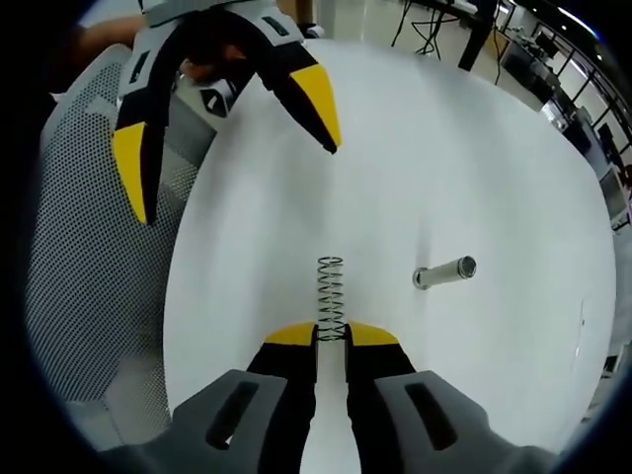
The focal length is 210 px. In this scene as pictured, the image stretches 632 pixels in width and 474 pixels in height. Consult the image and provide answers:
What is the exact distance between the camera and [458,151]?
0.181 meters

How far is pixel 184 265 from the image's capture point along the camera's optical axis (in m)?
0.145

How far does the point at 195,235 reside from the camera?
153 millimetres

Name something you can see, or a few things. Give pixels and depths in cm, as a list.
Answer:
- spring [331, 290]: 14.0 cm
- pin [444, 272]: 10.3 cm

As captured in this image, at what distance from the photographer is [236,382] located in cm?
5.0

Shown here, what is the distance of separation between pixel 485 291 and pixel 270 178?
21.1cm

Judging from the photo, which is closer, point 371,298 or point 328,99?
point 328,99

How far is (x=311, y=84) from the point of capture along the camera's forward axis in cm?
8.6

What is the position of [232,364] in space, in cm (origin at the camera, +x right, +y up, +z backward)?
(-6.8, -9.8, -12.2)

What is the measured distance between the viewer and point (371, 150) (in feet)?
0.579

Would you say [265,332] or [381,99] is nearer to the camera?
[265,332]

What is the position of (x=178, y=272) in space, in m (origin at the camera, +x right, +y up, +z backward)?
(-0.123, -0.033, -0.143)

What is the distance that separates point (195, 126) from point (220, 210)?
4.20 inches

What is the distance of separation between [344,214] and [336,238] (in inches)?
0.77

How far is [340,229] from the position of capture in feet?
0.504

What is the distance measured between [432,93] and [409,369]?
0.311 metres

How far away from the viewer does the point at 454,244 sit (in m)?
0.150

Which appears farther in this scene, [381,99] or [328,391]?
[381,99]
